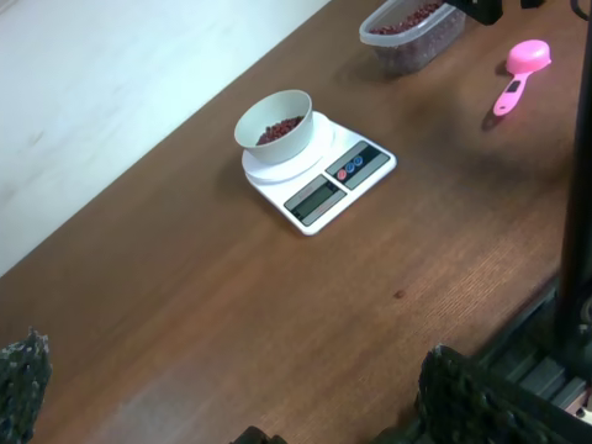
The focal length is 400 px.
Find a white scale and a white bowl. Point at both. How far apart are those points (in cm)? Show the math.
White scale: pixel (312, 184), depth ≈ 54.1 cm
White bowl: pixel (287, 104), depth ≈ 60.5 cm
Difference across the image ≈ 13.0 cm
Depth difference = 60.5 - 54.1 = 6.4 cm
Total distance = √(difference across the image² + depth difference²) = √(13.0² + 6.4²) = 14.5 cm
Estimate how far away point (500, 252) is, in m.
0.386
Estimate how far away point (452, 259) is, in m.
0.405
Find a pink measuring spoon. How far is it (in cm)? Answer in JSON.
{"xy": [529, 54], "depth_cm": 50.2}
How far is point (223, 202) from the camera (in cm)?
64.6
